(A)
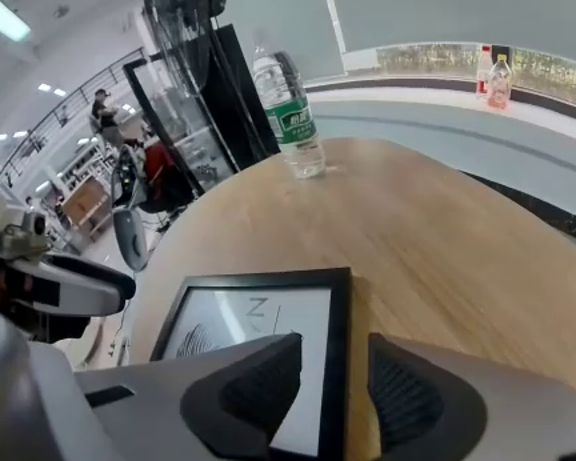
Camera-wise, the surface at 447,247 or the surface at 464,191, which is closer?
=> the surface at 447,247
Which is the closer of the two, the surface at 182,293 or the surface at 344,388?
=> the surface at 344,388
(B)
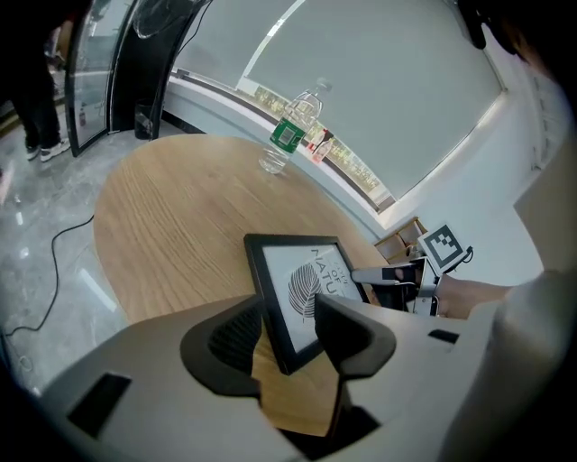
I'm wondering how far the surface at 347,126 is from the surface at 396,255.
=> 137.2 cm
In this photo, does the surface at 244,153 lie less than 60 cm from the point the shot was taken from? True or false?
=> true
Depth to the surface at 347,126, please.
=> 90.3 cm
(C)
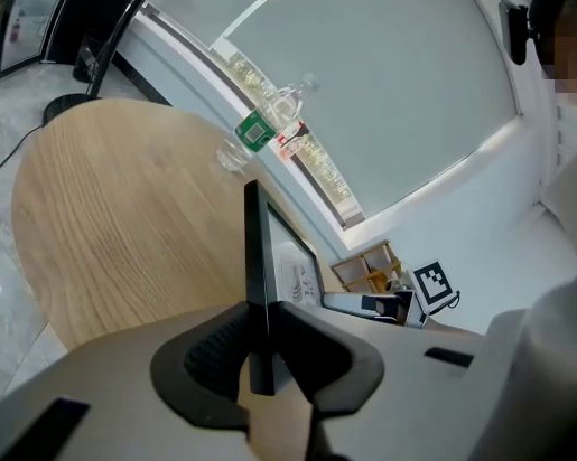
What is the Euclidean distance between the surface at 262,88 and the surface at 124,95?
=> 99.1 cm
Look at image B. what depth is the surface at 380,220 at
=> 129.7 cm
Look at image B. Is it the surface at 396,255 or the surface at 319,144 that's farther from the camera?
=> the surface at 396,255
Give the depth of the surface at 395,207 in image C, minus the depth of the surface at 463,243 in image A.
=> 133.0 cm
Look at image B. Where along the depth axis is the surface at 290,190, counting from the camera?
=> 33.0 cm
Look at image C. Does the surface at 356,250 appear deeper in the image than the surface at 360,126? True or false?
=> true
